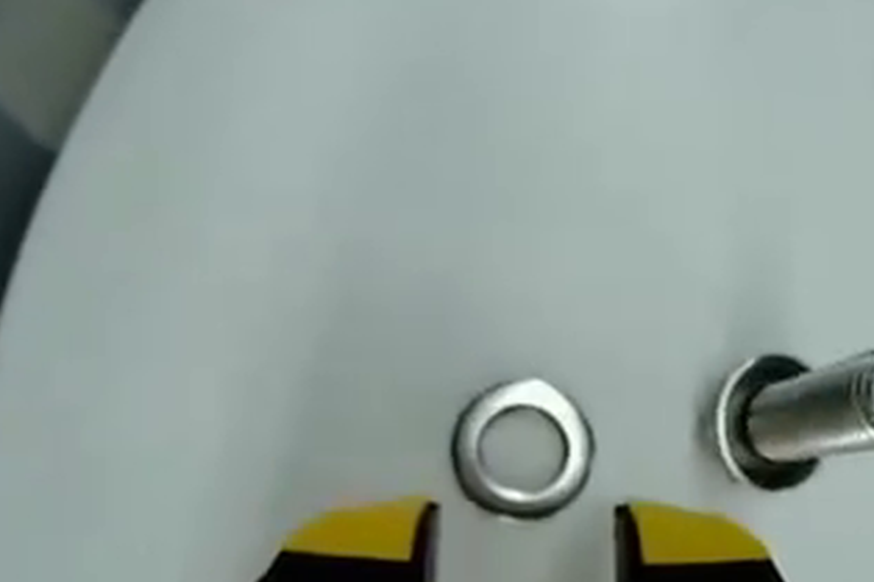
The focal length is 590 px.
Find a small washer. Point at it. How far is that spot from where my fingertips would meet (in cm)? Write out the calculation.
Where the fingertips would meet: pixel (525, 517), depth ≈ 12.5 cm
Small washer: pixel (533, 394), depth ≈ 14.5 cm
Ahead = object depth − fingertip depth = 14.5 − 12.5 = 2.0 cm
Right of the fingertips ≈ 0.2 cm
Down from the fingertips ≈ -2.5 cm
Distance = √(ahead² + right² + down²) = √(2.0² + 0.2² + (-2.5)²) = 3.2 cm
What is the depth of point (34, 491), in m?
0.125
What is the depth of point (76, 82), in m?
0.192
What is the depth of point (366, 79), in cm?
17.9
